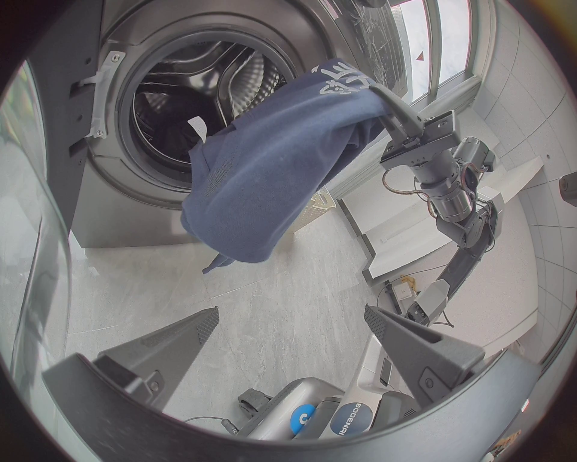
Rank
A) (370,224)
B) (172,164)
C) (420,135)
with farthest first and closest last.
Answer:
(370,224), (172,164), (420,135)

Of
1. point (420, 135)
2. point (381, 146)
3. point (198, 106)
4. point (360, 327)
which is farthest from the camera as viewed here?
point (381, 146)

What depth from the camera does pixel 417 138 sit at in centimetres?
11.2

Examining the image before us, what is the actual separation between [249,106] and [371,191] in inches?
87.86

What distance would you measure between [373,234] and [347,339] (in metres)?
1.90

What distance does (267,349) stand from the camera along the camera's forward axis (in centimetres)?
53.8

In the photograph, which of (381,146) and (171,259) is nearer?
(171,259)

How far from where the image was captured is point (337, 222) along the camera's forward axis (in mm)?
1956

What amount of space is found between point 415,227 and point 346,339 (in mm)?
2033

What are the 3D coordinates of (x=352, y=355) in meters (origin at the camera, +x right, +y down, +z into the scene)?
(0.453, 0.874, 0.865)

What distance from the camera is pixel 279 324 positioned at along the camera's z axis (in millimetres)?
642

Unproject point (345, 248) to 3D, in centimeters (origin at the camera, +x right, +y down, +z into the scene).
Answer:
(64.6, 20.1, 170.5)

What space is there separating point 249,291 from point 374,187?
2.30 m

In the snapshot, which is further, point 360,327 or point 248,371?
point 360,327

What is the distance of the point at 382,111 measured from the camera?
112mm

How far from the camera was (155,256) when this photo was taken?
0.42 metres

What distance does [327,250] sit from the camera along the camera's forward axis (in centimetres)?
135.0

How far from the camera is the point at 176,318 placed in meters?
0.38

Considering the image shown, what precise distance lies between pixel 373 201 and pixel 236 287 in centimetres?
228.7

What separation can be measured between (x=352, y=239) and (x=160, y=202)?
213.7 centimetres

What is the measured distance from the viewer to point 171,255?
46.8 centimetres

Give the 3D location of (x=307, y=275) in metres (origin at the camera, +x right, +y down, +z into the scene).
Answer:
(0.124, 0.283, 0.976)
